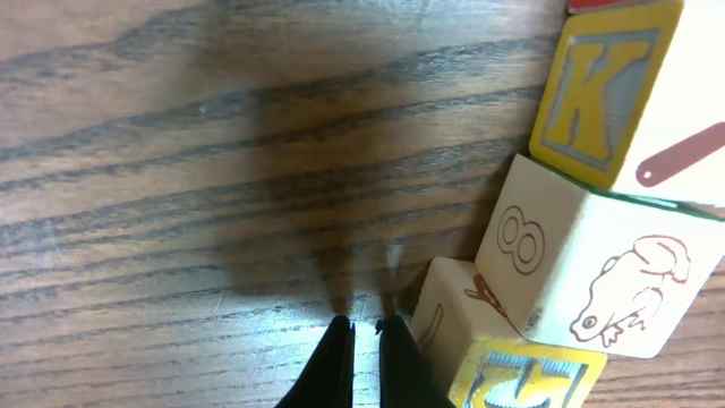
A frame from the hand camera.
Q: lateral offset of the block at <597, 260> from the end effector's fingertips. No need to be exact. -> From here, 4 cm right.
